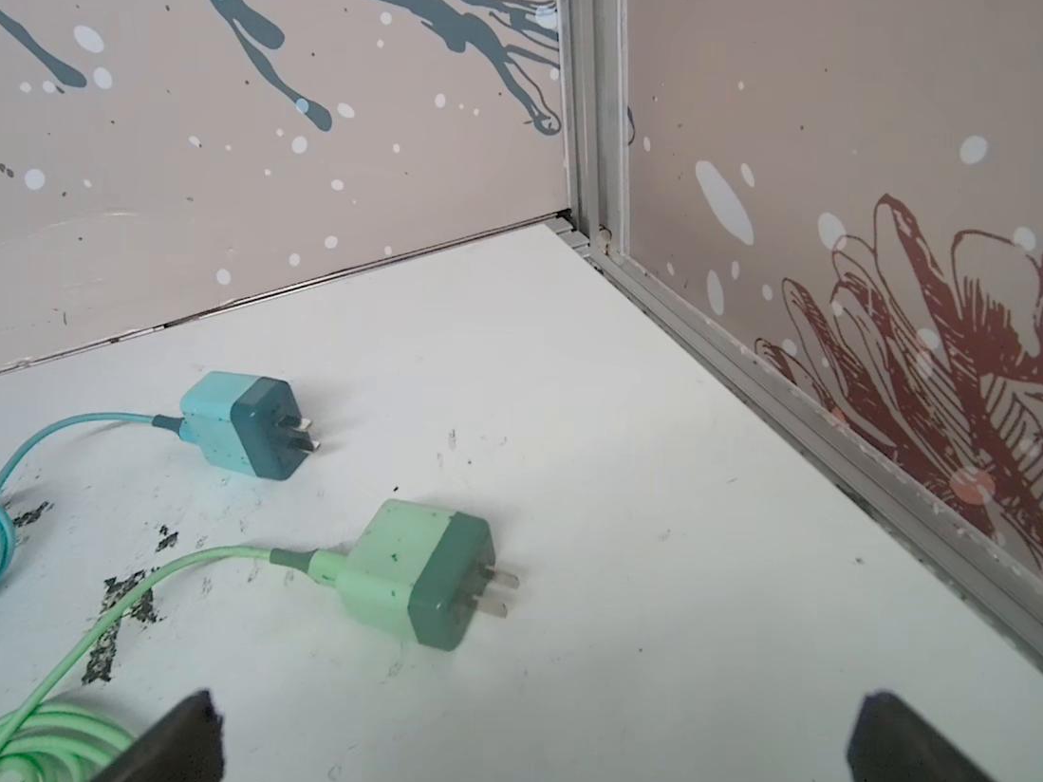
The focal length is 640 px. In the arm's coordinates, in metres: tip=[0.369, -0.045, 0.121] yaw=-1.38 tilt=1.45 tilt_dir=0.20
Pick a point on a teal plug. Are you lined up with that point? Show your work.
Teal plug: pixel (243, 421)
Going straight down, the gripper lands: below the picture
Offset right in the picture: about -0.136 m
Offset up in the picture: about 0.166 m
Picture right, in the arm's axes = (cos(yaw), sin(yaw)) = (cos(-1.38), sin(-1.38)) = (0.190, -0.982)
Picture up, in the arm's axes = (-sin(yaw), cos(yaw)) = (0.982, 0.190)
Move = offset right * picture right + offset up * picture up = -0.136 * (0.190, -0.982) + 0.166 * (0.982, 0.190) = (0.137, 0.165) m
Target = tip + move = (0.369, -0.045) + (0.137, 0.165) = (0.506, 0.120) m
Distance to move = sqrt(0.137^2 + 0.165^2) = 0.214 m
Lined up (within 0.02 m)? 0.214 >= 0.02, so no
